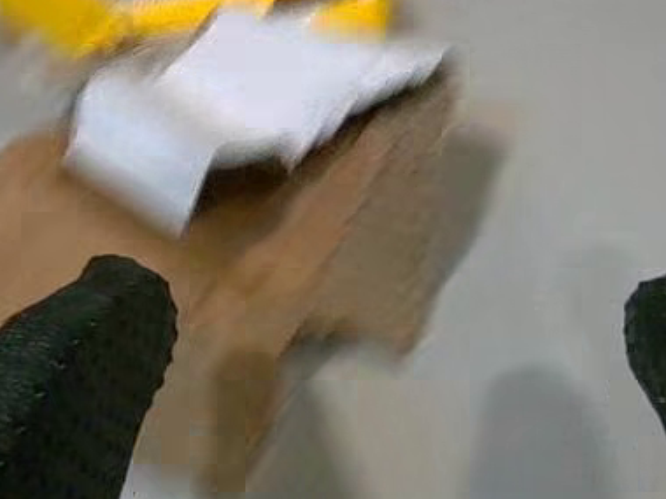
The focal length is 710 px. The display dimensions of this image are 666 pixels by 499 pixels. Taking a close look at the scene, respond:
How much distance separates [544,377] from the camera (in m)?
0.132

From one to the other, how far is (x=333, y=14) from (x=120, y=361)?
0.489 ft

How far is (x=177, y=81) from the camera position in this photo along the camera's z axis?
0.544 ft

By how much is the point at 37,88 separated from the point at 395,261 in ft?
0.458

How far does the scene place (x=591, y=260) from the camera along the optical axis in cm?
15.2

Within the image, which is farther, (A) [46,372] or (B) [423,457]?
(B) [423,457]

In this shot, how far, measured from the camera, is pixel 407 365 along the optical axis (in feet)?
0.452

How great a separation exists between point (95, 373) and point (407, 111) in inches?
4.18

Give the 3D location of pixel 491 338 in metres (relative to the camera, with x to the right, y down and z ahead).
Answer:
(0.032, 0.018, 0.140)

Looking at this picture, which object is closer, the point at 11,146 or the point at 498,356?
the point at 498,356

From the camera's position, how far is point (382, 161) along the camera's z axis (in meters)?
0.157

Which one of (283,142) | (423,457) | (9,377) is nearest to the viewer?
(9,377)

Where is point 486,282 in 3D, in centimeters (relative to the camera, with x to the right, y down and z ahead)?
(3.3, 0.7, 15.0)

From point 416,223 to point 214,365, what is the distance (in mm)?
52

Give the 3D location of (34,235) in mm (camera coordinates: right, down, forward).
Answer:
(-65, -3, 157)

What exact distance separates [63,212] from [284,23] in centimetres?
7.1

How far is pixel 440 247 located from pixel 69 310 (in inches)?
3.78

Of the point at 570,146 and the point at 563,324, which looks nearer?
the point at 563,324

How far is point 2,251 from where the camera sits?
156 millimetres

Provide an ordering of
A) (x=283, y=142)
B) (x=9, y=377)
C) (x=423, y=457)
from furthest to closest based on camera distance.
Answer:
(x=283, y=142) → (x=423, y=457) → (x=9, y=377)

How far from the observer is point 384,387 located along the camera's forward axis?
13.5 cm

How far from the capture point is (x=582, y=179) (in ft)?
0.561

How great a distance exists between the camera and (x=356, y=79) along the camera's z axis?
6.29 inches
